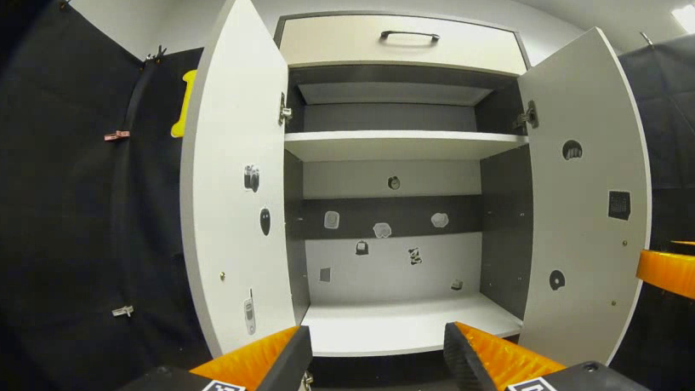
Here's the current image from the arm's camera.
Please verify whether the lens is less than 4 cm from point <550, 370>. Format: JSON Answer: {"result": false}
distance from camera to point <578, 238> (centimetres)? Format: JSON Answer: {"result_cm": 30.6}
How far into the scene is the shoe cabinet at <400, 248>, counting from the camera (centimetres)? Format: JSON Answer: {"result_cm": 75.3}
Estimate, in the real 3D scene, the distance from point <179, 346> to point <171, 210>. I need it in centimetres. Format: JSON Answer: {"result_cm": 64.3}
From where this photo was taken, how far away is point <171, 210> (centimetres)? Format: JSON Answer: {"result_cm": 81.4}
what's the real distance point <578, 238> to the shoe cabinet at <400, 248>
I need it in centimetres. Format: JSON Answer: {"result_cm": 50.0}
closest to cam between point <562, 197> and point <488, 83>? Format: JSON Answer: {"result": "point <562, 197>"}
